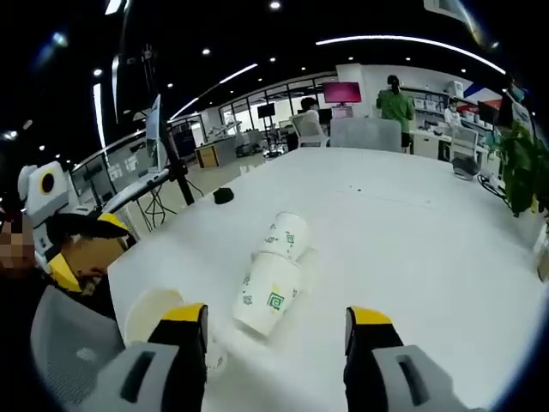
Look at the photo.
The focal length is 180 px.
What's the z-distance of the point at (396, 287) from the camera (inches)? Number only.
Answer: 7.6
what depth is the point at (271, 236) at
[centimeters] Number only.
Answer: 25.0
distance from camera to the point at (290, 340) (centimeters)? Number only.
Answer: 17.3
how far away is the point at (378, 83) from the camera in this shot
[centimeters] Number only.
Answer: 293.3
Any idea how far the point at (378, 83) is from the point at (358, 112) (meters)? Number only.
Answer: 1.059
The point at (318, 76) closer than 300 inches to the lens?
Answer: Yep.
